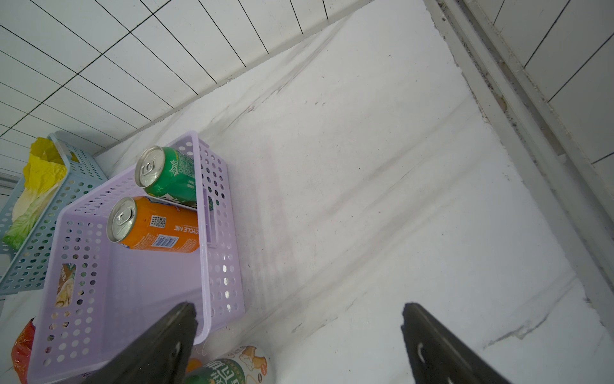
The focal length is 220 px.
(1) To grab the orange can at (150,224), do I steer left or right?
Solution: left
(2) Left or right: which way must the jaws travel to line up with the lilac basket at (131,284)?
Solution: left
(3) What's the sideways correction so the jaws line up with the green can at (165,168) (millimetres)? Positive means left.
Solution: 171
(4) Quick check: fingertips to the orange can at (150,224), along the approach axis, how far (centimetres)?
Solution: 16.5
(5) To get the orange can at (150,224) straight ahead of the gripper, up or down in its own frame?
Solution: down
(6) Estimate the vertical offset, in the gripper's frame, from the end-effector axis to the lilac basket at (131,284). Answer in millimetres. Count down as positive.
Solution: 229
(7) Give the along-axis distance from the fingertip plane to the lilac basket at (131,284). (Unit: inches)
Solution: 8.5
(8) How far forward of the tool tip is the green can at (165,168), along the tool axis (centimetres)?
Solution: 19.0
